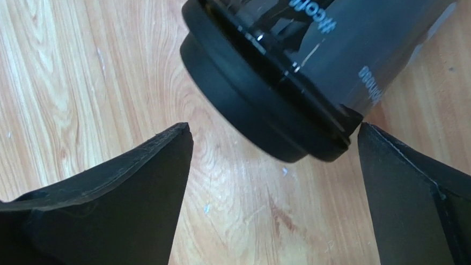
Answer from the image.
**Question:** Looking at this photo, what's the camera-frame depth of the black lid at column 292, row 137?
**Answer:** About 4 inches

